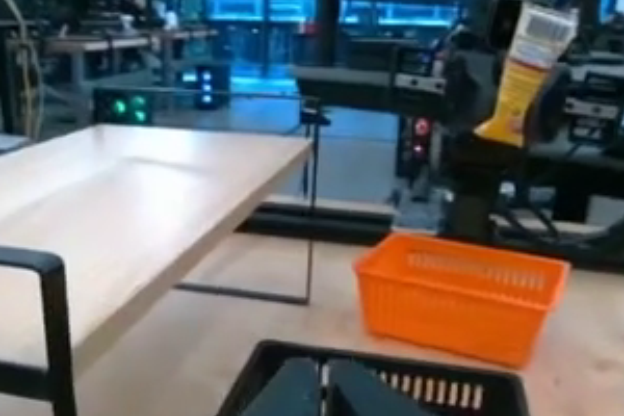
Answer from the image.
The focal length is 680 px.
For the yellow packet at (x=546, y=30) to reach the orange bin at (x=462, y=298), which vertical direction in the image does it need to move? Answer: down
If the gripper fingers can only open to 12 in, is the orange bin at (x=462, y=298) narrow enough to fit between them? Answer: yes
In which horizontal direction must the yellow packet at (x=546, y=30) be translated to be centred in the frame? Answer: left
